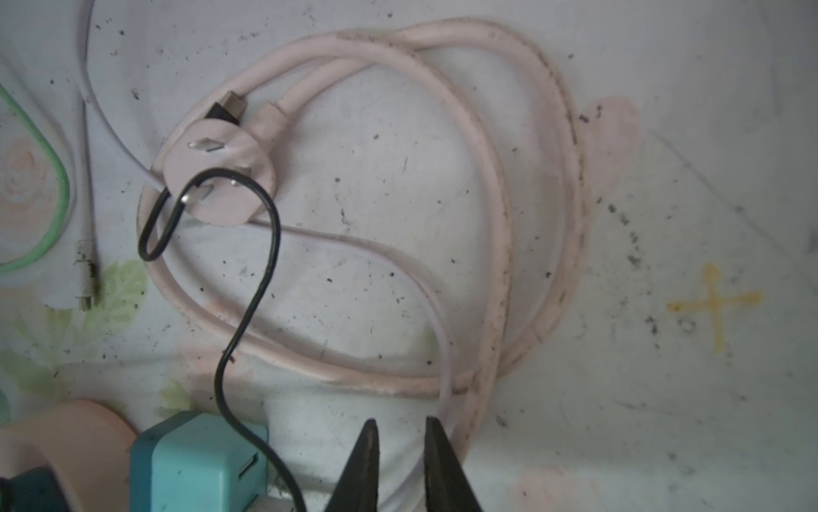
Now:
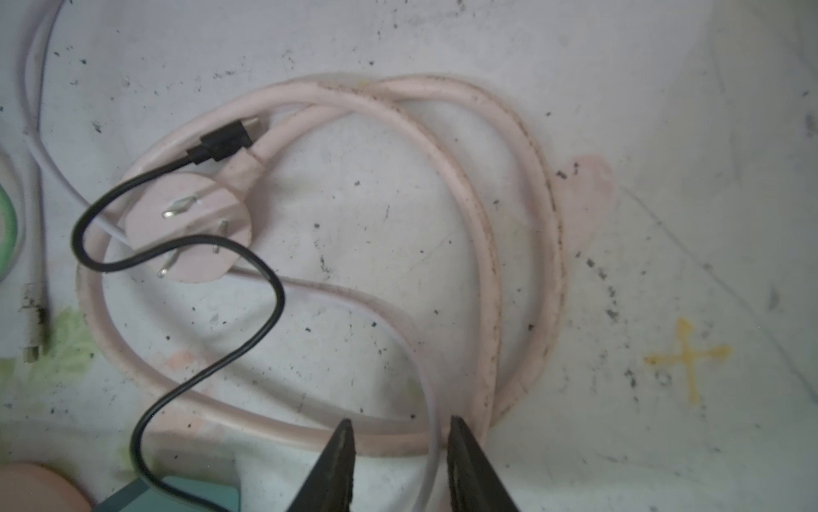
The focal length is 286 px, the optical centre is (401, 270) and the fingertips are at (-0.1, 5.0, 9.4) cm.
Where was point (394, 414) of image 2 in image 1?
[411, 359]
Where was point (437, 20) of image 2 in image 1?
out of view
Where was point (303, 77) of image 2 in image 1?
[324, 33]
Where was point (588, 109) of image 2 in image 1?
[614, 48]
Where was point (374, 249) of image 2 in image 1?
[392, 201]
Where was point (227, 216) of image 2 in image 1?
[250, 158]
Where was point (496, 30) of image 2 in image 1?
out of view
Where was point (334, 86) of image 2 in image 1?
[352, 36]
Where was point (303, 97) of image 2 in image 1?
[324, 50]
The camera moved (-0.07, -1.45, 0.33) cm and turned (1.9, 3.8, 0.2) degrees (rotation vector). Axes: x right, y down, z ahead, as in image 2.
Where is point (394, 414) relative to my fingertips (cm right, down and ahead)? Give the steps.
Match in image 1: (411, 359)
Lens distortion: small, but non-square pixels can throw off triangulation
Depth by eye ≈ 11.2 cm
Right of the camera ≈ -0.2 cm
Down from the camera ≈ 5.2 cm
Offset = (right, down, depth) − fingertips = (-0.2, 5.2, 11.2) − (-0.1, 5.0, 9.4) = (-0.1, 0.2, 1.8) cm
Would the fingertips close on that exact spot? no
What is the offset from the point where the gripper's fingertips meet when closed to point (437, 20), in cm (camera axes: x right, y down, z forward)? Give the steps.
Match in image 1: out of view, so can't triangulate
Depth by eye ≈ 11.1 cm
Right of the camera ≈ 1.4 cm
Down from the camera ≈ -9.1 cm
Offset = (right, down, depth) − fingertips = (1.4, -9.1, 11.1) − (-0.1, 5.0, 9.4) = (1.5, -14.1, 1.7) cm
Would the fingertips close on that exact spot? no
